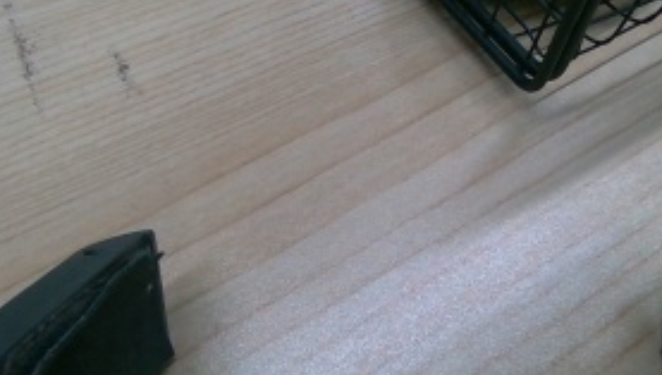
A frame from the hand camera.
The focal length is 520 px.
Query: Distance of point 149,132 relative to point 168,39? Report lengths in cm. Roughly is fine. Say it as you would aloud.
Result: Three centimetres
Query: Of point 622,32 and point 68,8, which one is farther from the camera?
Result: Point 68,8
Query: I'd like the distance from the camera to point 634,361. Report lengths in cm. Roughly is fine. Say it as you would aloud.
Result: Nine centimetres
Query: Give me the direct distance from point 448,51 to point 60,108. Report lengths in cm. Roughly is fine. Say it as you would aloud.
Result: Nine centimetres
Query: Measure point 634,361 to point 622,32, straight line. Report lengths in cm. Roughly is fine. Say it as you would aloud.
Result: Eight centimetres
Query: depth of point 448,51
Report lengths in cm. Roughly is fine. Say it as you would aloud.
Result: Thirteen centimetres
